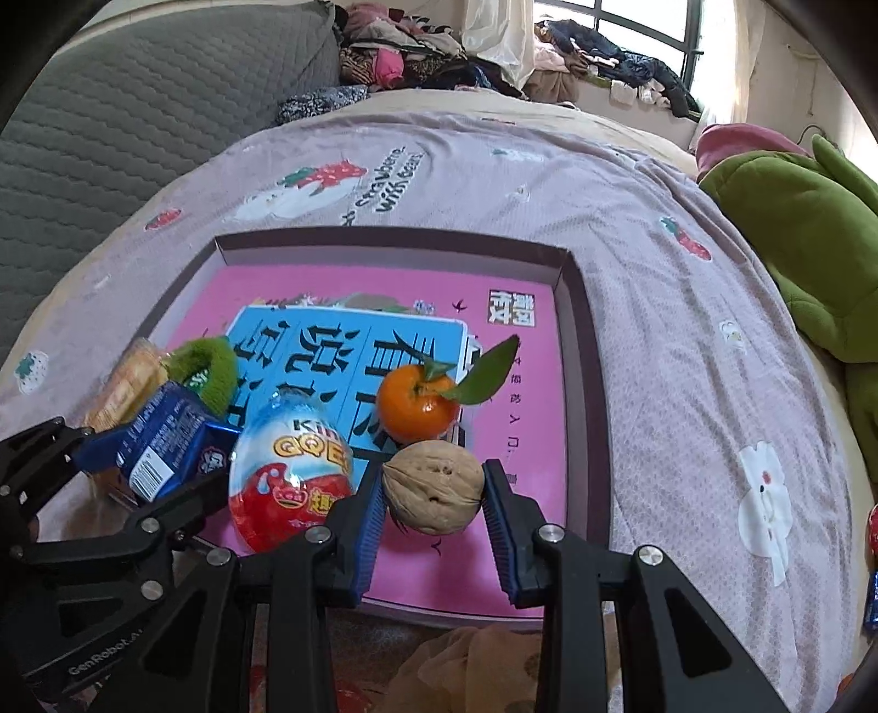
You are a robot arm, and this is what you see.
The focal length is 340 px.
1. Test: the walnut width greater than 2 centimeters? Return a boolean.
true
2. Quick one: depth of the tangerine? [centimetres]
approximately 14.4 centimeters
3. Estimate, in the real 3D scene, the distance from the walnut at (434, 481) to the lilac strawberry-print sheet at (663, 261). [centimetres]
approximately 30.8 centimeters
